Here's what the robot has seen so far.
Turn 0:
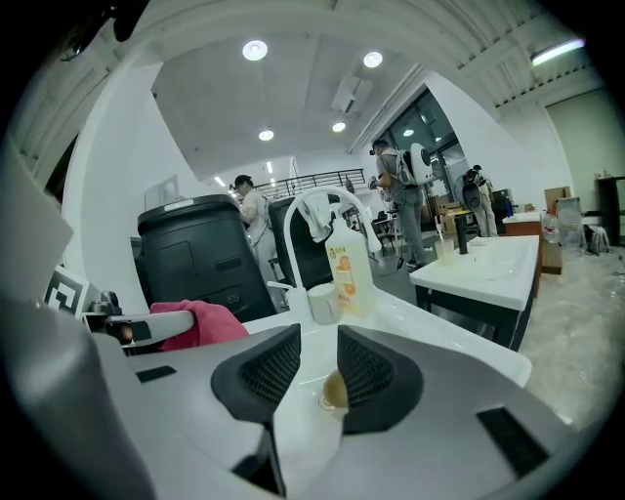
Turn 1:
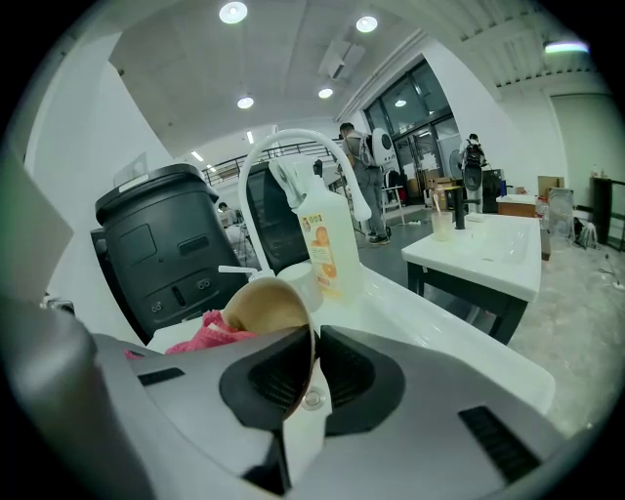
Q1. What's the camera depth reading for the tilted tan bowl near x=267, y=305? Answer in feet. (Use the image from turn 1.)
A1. 0.4

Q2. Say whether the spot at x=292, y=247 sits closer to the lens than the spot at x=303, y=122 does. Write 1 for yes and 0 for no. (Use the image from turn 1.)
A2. 1

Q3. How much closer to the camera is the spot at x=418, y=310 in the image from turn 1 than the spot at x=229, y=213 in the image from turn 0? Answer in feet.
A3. 1.4

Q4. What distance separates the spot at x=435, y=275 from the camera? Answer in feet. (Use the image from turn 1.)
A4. 1.3

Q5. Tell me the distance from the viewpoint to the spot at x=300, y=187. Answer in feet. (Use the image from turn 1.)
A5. 2.1

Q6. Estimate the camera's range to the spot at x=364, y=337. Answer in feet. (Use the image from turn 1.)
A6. 0.3

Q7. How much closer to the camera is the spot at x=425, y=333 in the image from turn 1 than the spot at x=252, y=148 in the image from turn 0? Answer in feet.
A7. 14.6

